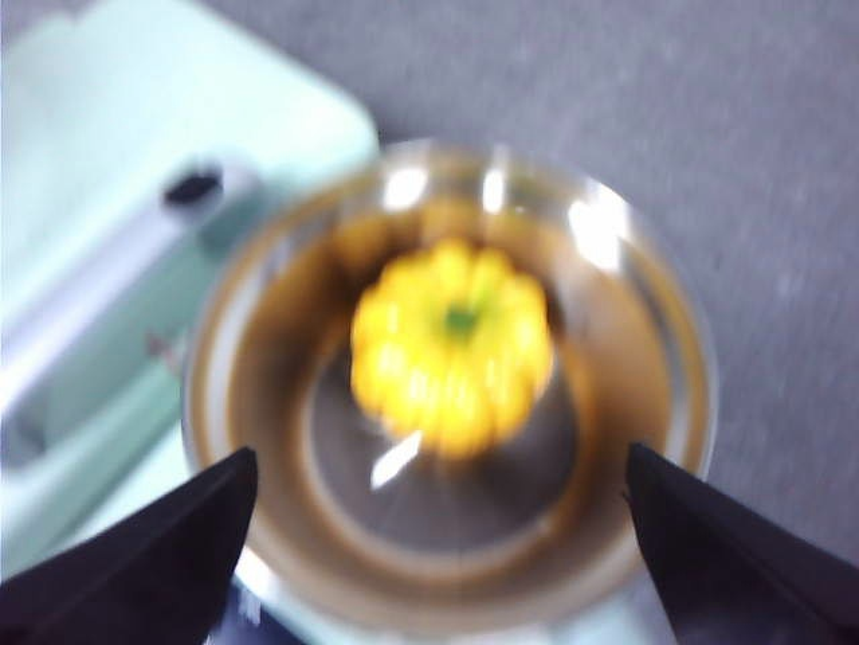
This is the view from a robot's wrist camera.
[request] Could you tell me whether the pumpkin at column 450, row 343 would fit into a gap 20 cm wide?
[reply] yes
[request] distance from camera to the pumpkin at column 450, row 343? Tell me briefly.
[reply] The pumpkin at column 450, row 343 appears at a camera distance of 22.0 cm.
